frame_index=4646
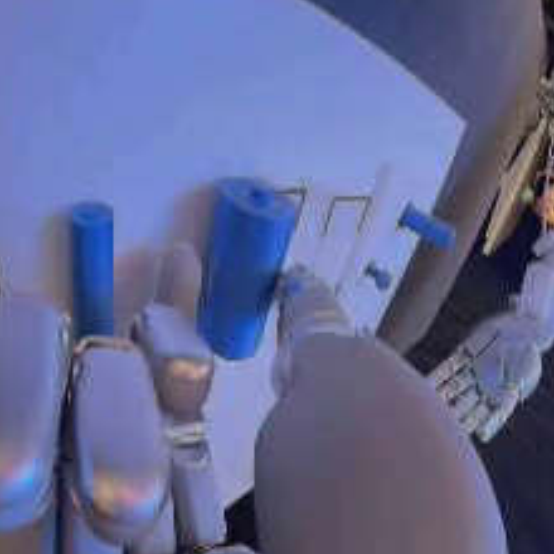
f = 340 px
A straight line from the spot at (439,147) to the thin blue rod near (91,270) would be 30.9 cm long.
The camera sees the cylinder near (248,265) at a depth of 13.2 cm.
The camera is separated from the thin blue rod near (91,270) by 9.3 cm.
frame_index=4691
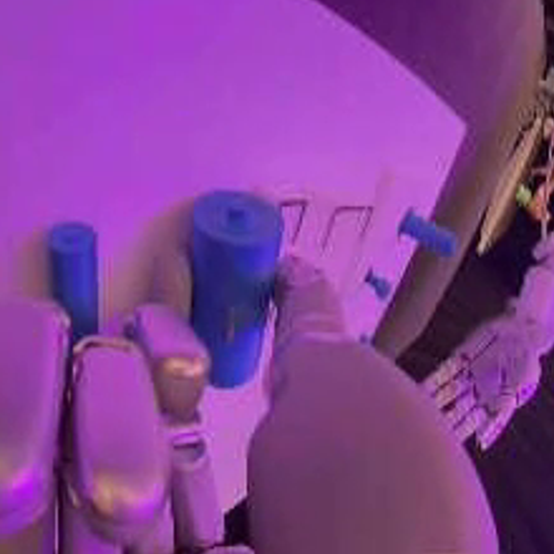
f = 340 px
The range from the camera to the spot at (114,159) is 9.3 cm.
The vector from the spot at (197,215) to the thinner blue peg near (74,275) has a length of 4.6 cm.
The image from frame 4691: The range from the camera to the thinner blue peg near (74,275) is 8.0 cm.
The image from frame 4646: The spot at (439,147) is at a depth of 30.0 cm.
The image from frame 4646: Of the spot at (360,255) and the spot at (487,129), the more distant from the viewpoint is the spot at (487,129).
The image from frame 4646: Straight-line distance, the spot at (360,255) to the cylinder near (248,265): 15.2 cm.
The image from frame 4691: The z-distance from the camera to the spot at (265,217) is 12.1 cm.
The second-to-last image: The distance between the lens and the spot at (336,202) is 17.8 cm.
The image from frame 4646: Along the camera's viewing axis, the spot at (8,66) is 6.7 cm out.
